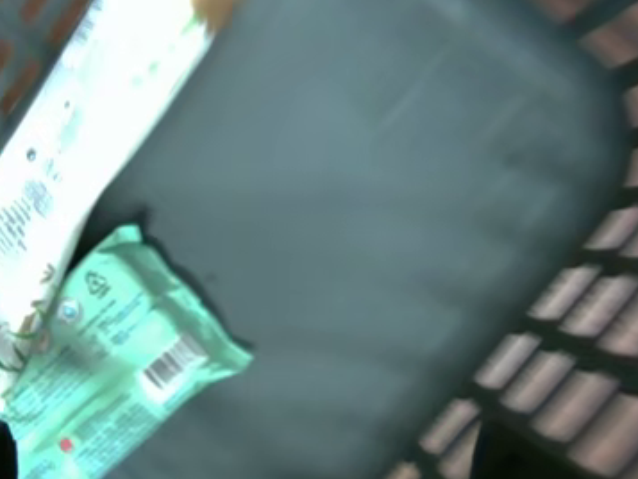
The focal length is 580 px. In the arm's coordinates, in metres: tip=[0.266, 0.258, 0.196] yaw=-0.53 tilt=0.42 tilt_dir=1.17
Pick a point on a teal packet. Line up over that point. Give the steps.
Teal packet: at (134, 347)
Spot straight below the gripper: (254, 307)
Error right in the picture: about -0.051 m
Error up in the picture: about -0.016 m
Picture right, in the arm's axes = (cos(yaw), sin(yaw)) = (cos(-0.53), sin(-0.53)) = (0.863, -0.506)
Picture up, in the arm's axes = (-sin(yaw), cos(yaw)) = (0.506, 0.863)
Move = error right * picture right + error up * picture up = -0.051 * (0.863, -0.506) + (-0.016) * (0.506, 0.863) = (-0.052, 0.012) m
Target = tip + move = (0.266, 0.258) + (-0.052, 0.012) = (0.214, 0.270) m
Length of the move = sqrt((-0.052)^2 + 0.012^2) = 0.053 m
Lined up before moving (within 0.02 m)? 0.053 >= 0.02, so no
